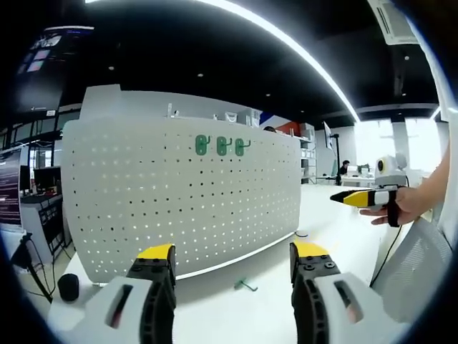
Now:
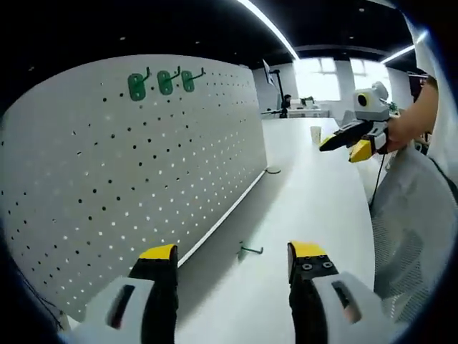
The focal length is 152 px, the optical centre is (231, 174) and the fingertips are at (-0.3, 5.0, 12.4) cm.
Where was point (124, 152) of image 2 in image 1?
[181, 185]
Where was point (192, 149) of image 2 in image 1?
[231, 199]
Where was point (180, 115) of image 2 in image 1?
[228, 172]
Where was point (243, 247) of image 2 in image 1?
[243, 282]
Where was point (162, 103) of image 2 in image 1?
[216, 160]
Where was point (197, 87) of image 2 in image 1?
[246, 153]
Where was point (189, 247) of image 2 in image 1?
[202, 267]
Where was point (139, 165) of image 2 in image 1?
[190, 197]
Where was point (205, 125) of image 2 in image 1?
[247, 182]
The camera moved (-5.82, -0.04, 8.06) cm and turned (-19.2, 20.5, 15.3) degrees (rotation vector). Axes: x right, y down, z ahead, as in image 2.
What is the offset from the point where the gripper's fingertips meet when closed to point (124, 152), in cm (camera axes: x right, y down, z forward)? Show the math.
Same point in image 1: (181, 185)
Lens distortion: too large to triangulate
Estimated depth ≈ 16.1 cm
Right of the camera ≈ -14.0 cm
Down from the camera ≈ -2.9 cm
Offset = (right, down, depth) - fingertips = (-14.0, -2.9, 16.1) - (-0.3, 5.0, 12.4) = (-13.7, -7.9, 3.7) cm
Between the fingers? no
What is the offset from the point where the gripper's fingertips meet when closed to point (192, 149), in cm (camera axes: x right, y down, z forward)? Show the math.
Same point in image 1: (231, 199)
Lens distortion: too large to triangulate
Estimated depth ≈ 26.3 cm
Right of the camera ≈ -6.8 cm
Down from the camera ≈ -4.5 cm
Offset = (right, down, depth) - fingertips = (-6.8, -4.5, 26.3) - (-0.3, 5.0, 12.4) = (-6.5, -9.5, 13.9) cm
Between the fingers? no
